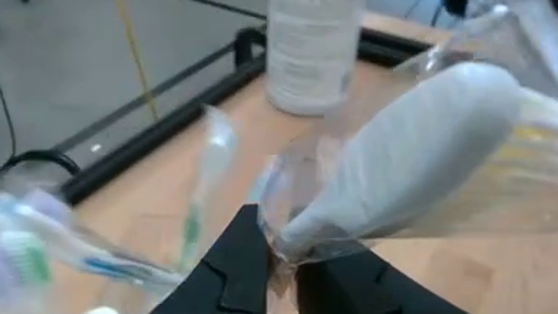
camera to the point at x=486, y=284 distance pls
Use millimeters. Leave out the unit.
391

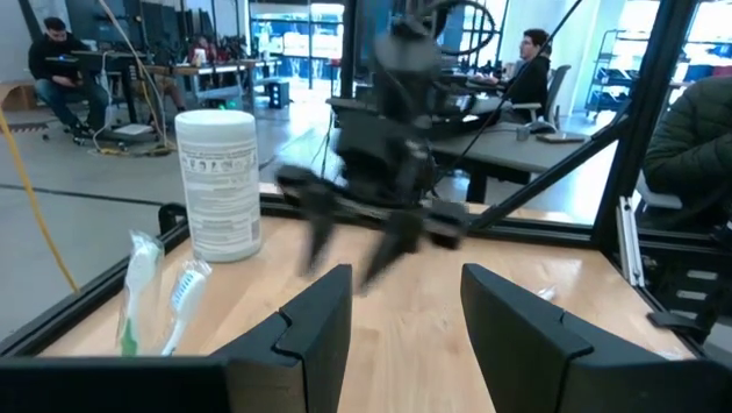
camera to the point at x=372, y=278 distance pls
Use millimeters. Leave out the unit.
305

